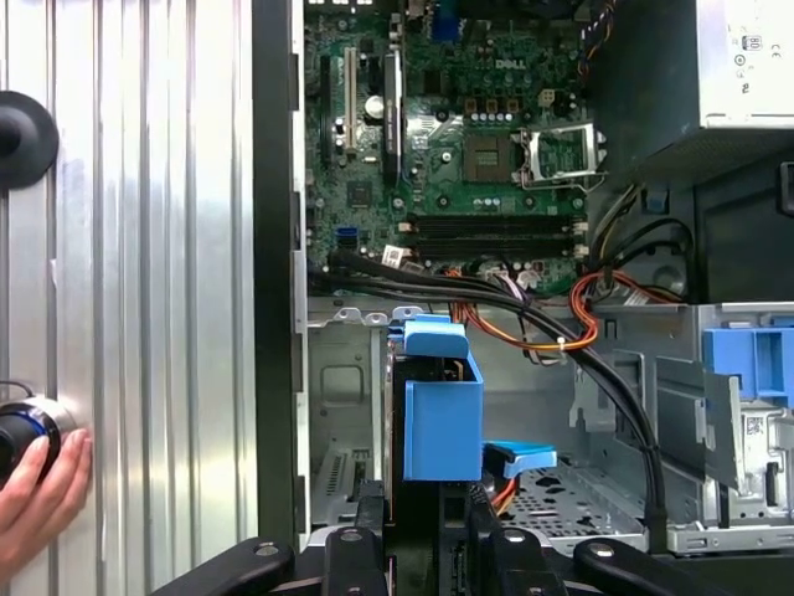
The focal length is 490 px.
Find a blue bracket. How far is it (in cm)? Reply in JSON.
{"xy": [757, 356], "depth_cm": 27.3}
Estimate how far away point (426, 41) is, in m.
0.421
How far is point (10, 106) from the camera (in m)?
0.409
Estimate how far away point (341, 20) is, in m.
0.415
